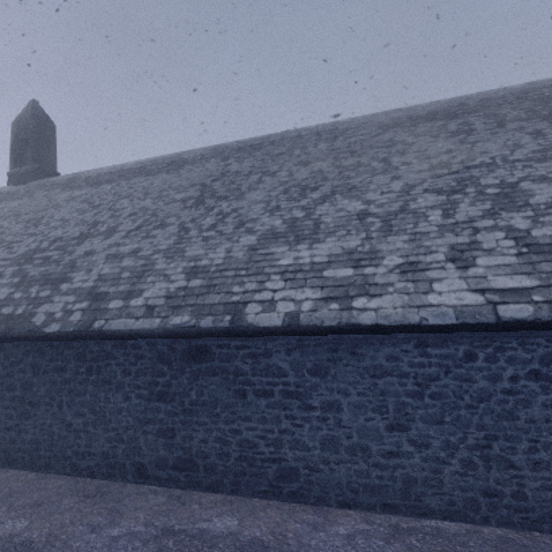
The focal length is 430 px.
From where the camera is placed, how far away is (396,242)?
342 inches

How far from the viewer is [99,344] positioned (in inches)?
341

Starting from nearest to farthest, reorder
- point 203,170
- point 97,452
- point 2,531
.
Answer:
point 2,531, point 97,452, point 203,170

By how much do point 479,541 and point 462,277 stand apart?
12.2ft

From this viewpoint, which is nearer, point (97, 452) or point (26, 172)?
point (97, 452)

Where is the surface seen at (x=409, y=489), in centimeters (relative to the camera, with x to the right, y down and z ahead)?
(195, 319, 717)

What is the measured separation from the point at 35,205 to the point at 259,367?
12.7m

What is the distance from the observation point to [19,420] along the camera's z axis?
356 inches

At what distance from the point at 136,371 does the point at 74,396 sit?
5.25 feet

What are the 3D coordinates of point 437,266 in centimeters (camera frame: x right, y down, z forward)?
(273, -20, 794)

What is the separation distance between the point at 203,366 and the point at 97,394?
2.44 metres

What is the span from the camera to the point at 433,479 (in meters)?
7.10

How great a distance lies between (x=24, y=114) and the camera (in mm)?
17883

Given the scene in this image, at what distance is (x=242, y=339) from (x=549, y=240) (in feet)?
17.8

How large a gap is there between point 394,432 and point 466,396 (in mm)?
1195

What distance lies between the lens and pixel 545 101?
11836 millimetres

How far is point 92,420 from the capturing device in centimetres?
860

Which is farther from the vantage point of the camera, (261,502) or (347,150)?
(347,150)

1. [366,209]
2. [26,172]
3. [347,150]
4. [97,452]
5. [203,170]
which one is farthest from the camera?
[26,172]

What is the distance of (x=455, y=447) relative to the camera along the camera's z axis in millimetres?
7048

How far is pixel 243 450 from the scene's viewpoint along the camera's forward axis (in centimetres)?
782

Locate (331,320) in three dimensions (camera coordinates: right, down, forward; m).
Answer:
(0.86, 0.71, 7.43)

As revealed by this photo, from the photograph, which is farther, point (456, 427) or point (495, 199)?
point (495, 199)
